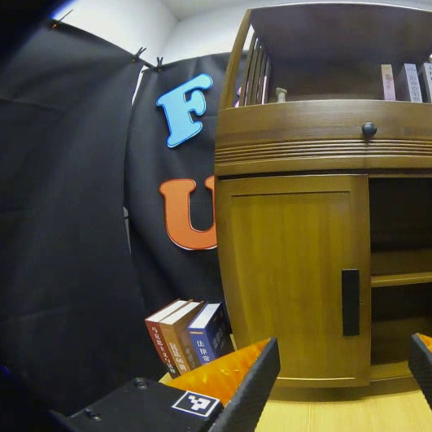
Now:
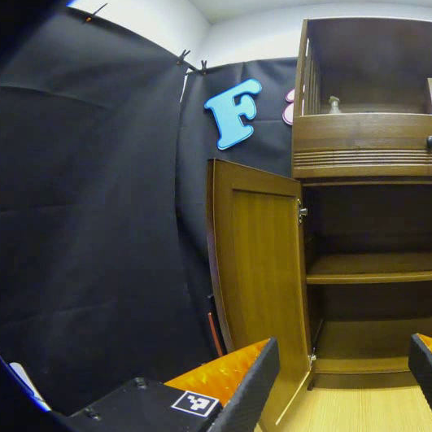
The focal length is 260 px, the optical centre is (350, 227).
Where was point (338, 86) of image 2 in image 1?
[288, 78]
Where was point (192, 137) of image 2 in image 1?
[143, 136]
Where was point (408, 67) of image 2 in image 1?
[362, 55]
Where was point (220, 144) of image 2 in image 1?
[170, 142]
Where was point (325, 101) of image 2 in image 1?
[272, 93]
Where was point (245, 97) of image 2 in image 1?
[195, 92]
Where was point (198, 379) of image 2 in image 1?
on the gripper
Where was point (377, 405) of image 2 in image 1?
[327, 419]
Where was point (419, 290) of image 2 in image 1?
[374, 292]
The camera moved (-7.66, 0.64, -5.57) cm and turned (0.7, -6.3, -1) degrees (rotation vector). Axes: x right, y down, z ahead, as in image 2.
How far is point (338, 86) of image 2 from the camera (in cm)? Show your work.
In image 1: (288, 78)
Lens distortion: too large to triangulate
Depth: about 82.2 cm
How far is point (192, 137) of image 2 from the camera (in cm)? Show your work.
In image 1: (143, 136)
Lens distortion: too large to triangulate
Depth: about 88.4 cm
